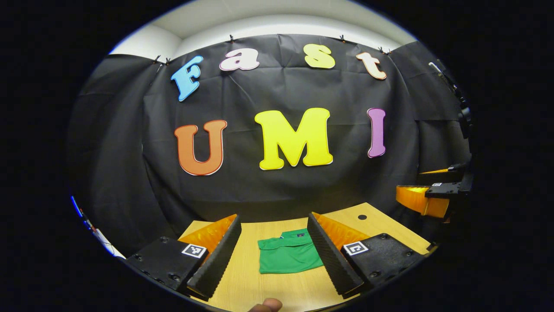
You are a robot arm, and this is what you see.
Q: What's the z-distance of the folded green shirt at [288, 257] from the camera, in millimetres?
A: 392
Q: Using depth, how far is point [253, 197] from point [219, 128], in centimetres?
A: 40.5
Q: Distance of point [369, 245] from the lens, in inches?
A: 2.2
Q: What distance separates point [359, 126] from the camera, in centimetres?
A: 60.2
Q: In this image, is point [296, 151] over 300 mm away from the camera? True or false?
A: true
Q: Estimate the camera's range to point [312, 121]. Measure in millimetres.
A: 603
